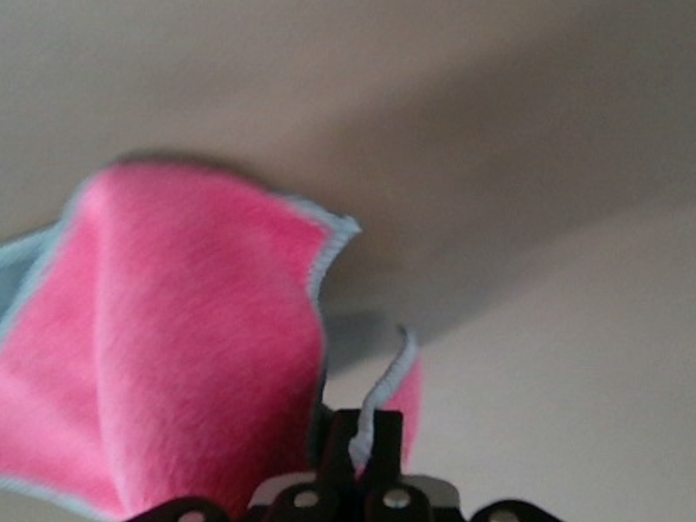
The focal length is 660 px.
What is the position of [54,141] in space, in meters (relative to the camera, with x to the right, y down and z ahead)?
(-0.078, -0.032, 0.181)

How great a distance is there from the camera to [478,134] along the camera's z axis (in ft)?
0.581

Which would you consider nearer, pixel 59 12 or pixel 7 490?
pixel 59 12

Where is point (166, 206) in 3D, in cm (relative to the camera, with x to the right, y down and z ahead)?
(-4.6, -1.4, 17.1)

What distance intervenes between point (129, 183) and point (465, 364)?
132mm

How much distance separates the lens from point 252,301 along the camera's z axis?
15.9 centimetres

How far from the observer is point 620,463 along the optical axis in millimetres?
286

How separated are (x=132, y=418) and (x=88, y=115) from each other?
0.080m

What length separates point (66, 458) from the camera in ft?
0.653

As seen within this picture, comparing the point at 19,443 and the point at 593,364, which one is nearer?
the point at 19,443

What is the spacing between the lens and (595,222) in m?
0.197

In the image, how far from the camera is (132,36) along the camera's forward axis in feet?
0.528

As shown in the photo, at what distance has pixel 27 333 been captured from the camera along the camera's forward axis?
0.188 m

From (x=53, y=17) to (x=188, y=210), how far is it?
5.5cm

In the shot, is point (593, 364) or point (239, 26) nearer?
point (239, 26)

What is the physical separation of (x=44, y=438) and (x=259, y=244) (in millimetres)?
89

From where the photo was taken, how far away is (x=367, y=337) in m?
0.232
